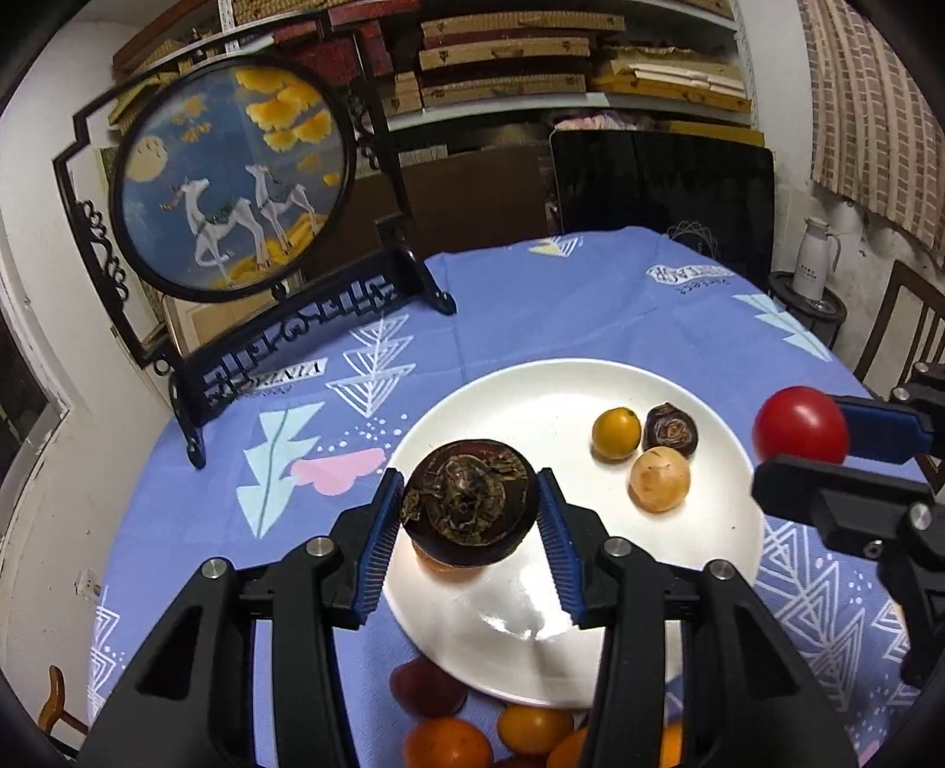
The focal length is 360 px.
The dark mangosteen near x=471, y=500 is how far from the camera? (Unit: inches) approximately 3.8 inches
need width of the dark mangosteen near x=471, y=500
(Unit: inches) approximately 1.6 inches
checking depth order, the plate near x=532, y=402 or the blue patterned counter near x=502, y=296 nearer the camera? the plate
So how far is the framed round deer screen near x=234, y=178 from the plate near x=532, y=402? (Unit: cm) approximately 39.8 centimetres
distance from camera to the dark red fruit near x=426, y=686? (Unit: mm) approximately 135 millimetres
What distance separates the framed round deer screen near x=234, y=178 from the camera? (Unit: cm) approximately 29.2 centimetres
